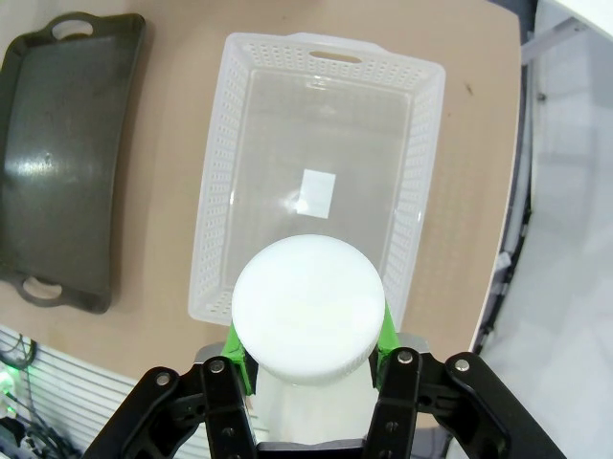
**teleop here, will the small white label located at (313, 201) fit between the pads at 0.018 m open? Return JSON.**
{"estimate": false}

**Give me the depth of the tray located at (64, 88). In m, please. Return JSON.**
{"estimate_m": 0.368}

